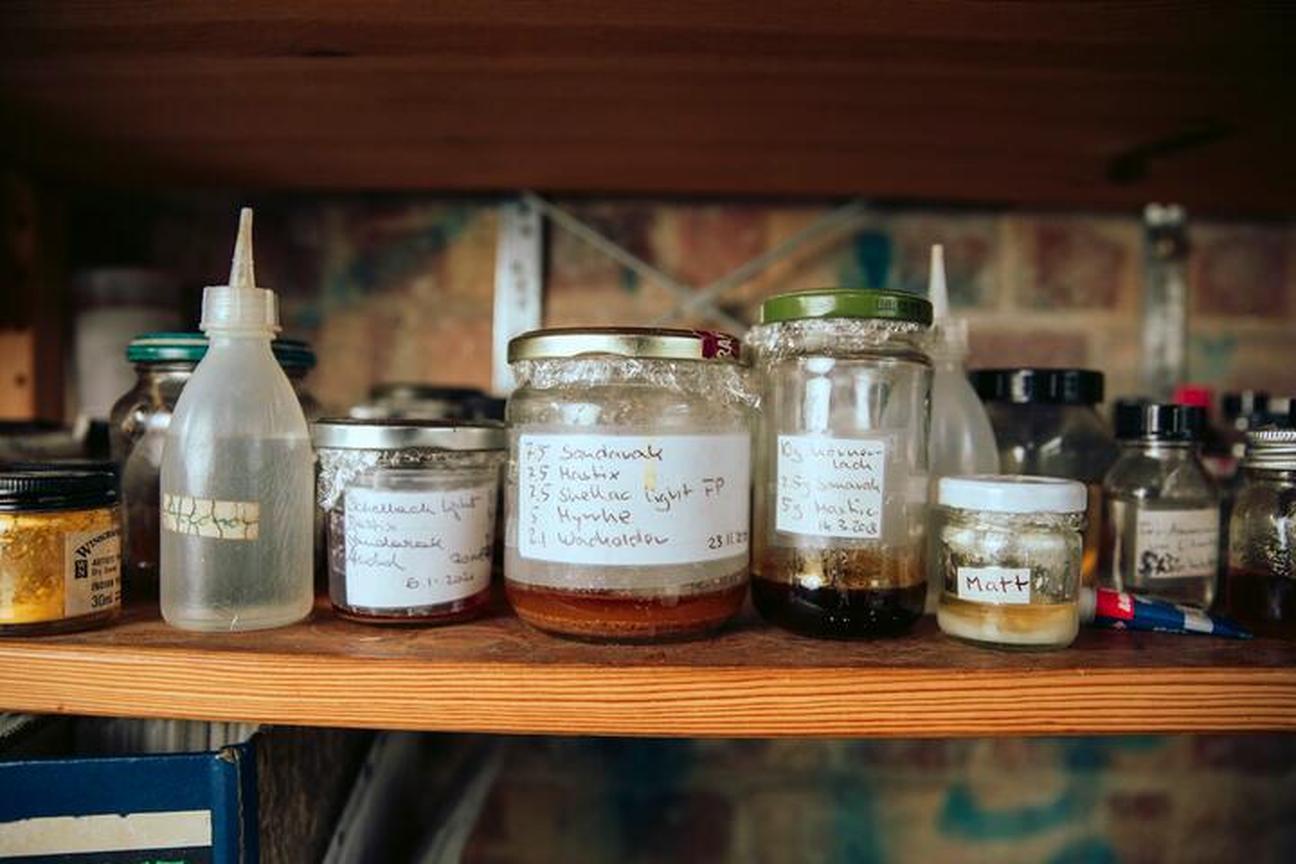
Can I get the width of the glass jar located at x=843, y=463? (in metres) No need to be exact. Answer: 0.06 m
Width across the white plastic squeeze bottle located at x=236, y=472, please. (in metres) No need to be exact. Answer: 0.05 m
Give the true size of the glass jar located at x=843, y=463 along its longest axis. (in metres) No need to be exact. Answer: 0.12 m
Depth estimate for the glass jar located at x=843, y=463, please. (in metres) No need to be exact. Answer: 0.31 m
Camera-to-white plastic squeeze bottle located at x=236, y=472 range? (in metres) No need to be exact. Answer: 0.32 m
